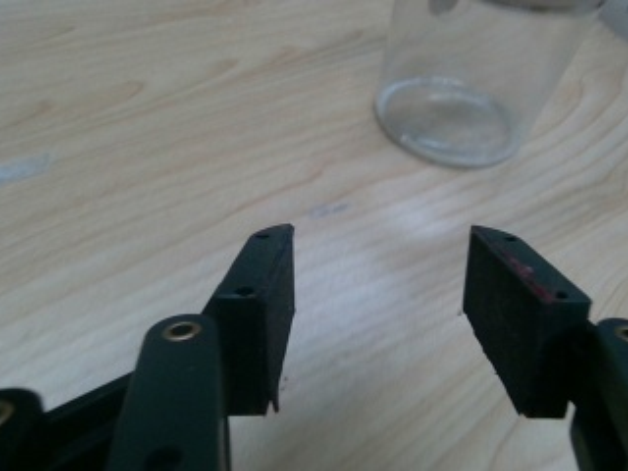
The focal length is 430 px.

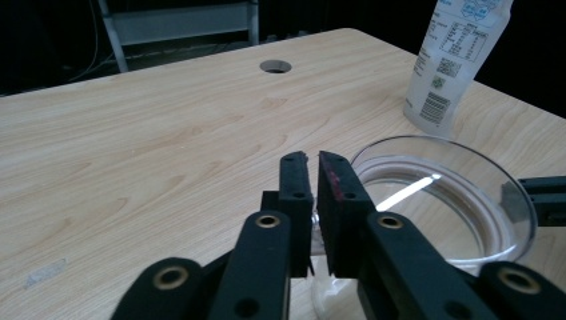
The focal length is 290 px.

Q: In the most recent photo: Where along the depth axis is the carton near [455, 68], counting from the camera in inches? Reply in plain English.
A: Approximately 12 inches.
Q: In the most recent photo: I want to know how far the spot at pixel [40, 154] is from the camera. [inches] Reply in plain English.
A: I'd say 11 inches.
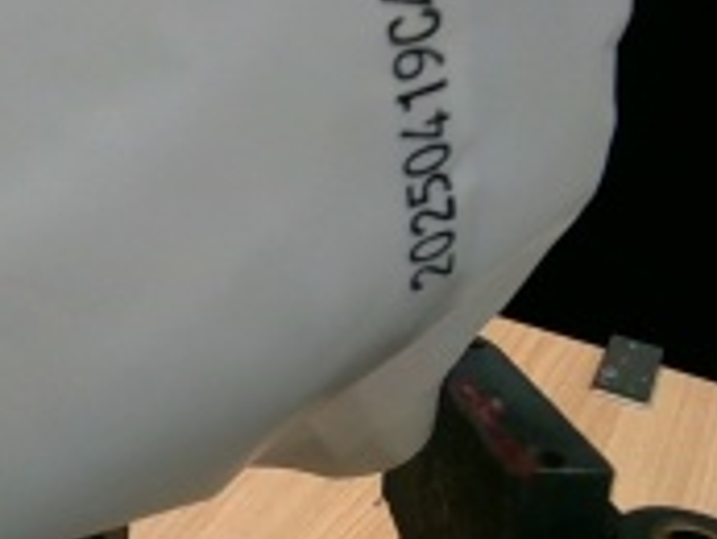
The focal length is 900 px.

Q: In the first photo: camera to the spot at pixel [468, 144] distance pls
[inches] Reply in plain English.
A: The spot at pixel [468, 144] sits about 7 inches away.
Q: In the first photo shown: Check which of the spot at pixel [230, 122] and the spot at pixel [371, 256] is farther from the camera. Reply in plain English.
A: The spot at pixel [230, 122] is further.
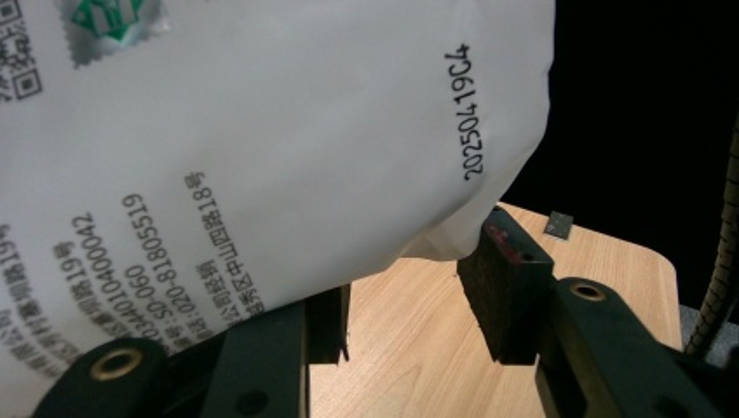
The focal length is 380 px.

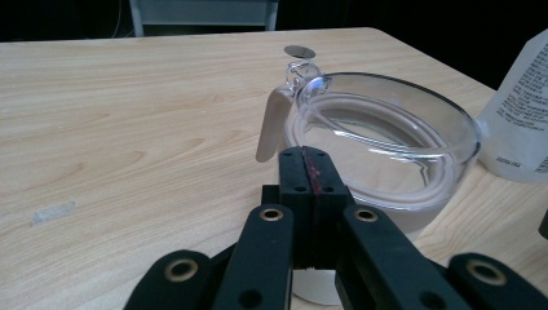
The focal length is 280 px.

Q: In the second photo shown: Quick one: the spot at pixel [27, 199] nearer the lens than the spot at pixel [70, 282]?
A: Nope
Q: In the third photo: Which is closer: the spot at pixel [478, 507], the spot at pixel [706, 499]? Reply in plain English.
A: The spot at pixel [478, 507] is closer to the camera.
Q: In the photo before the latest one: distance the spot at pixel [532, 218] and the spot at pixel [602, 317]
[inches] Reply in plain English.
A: It comes to 13 inches.
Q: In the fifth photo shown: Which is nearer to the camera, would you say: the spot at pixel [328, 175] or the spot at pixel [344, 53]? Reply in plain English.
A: The spot at pixel [328, 175] is in front.
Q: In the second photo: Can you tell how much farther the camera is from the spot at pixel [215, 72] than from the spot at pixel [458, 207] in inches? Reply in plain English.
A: Approximately 11 inches.
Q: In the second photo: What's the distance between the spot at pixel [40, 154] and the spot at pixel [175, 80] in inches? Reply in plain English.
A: Looks like 7 inches.
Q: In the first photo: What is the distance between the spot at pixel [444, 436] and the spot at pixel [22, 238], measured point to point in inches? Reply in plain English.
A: Approximately 6 inches.
